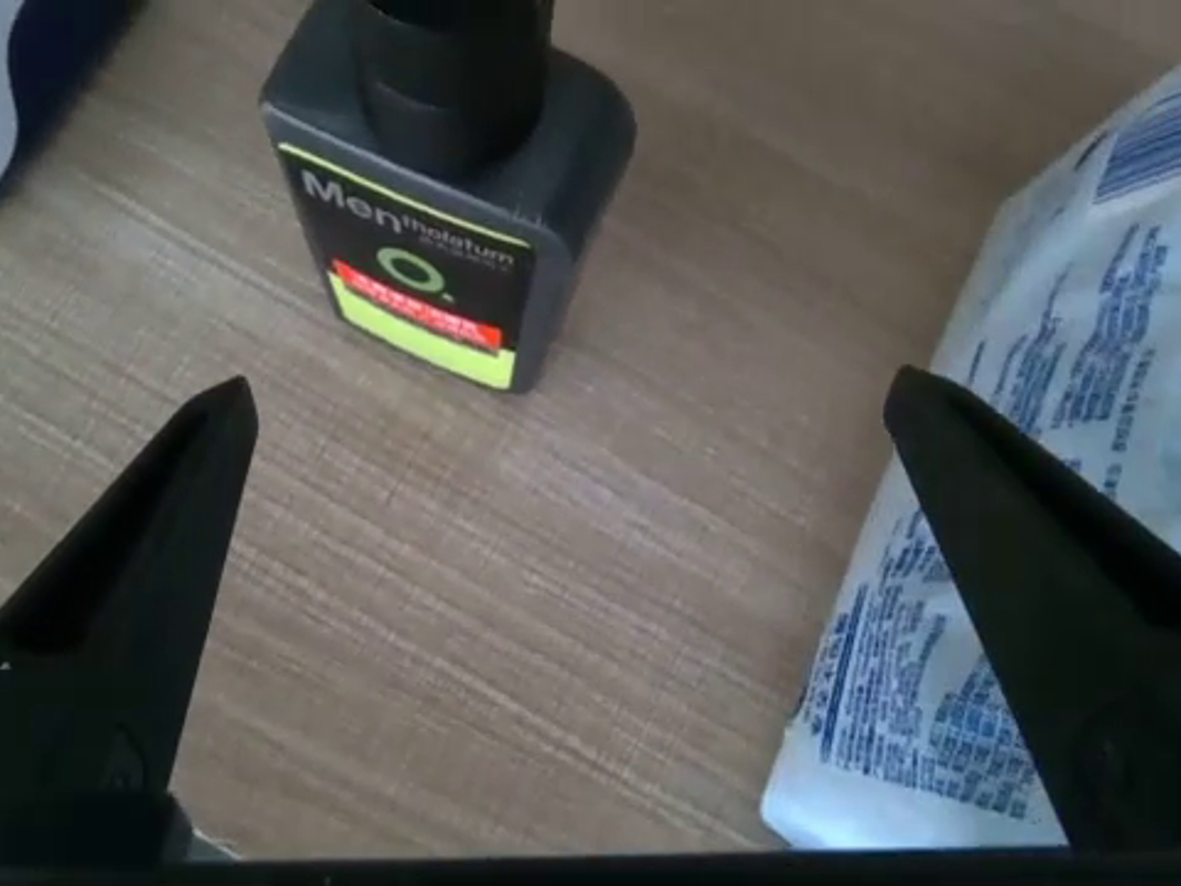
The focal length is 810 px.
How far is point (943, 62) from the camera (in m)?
0.276
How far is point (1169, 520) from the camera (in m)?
0.131
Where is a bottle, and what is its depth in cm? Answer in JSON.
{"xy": [449, 131], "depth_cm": 12.9}
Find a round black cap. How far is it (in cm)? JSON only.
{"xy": [449, 52], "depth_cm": 11.3}
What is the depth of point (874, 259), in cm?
25.5
